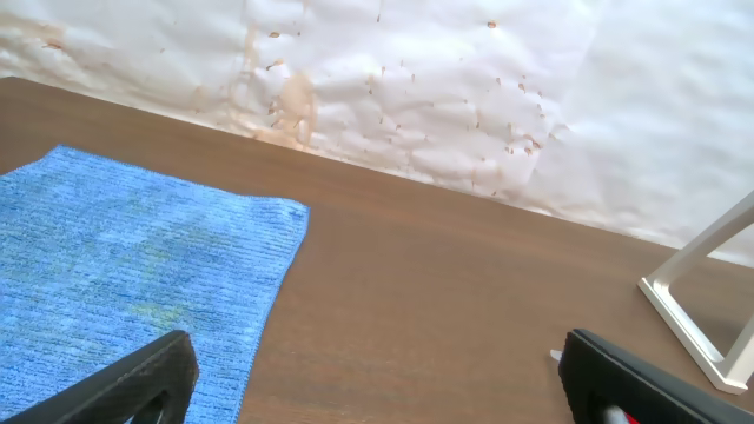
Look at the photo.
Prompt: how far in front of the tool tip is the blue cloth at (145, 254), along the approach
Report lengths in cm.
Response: 19.2 centimetres.

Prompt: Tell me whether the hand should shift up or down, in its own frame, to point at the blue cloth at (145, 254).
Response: Down.

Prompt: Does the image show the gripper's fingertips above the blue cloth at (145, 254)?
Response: No.

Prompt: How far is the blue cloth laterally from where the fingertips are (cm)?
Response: Left 20.5 centimetres.

